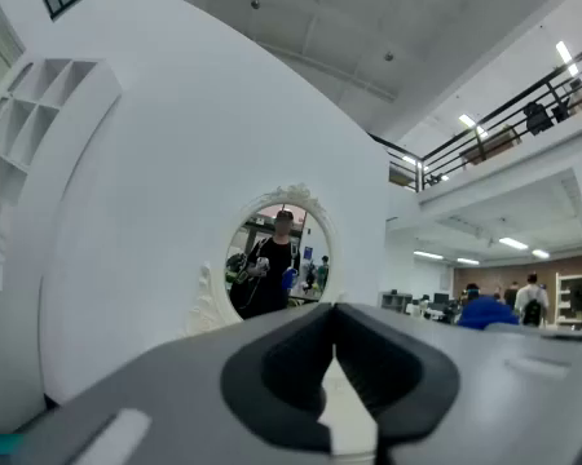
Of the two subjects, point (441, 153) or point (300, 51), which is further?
point (300, 51)

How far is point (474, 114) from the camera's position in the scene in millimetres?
2671

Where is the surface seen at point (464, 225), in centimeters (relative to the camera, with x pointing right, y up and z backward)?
(350.3, 4.8, -302.8)

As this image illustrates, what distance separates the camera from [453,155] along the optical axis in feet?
8.21

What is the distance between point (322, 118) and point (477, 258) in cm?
621.0

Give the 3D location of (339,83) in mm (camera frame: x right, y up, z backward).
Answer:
(1080, 3685, -3875)

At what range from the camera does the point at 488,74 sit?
68.41 inches

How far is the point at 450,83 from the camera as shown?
2231 millimetres

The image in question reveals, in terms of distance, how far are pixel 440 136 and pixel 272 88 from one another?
503.7 cm

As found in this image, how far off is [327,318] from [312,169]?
947mm

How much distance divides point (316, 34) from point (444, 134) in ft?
13.03

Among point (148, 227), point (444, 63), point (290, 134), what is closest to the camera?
point (148, 227)

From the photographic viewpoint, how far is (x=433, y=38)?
1.99 meters

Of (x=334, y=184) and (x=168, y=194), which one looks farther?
(x=334, y=184)

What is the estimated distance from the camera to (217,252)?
2.650 feet

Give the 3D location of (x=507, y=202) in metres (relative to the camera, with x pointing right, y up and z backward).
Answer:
(3.156, 0.349, -1.793)

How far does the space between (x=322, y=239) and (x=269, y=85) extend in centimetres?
97.7

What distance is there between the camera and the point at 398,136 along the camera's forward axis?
13.190 ft

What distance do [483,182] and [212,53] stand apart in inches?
126.64

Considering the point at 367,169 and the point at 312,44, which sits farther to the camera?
the point at 312,44

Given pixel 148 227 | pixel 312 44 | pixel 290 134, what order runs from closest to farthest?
pixel 148 227, pixel 290 134, pixel 312 44

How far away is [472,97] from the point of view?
2.36 meters

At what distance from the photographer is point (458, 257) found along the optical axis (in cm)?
425.7
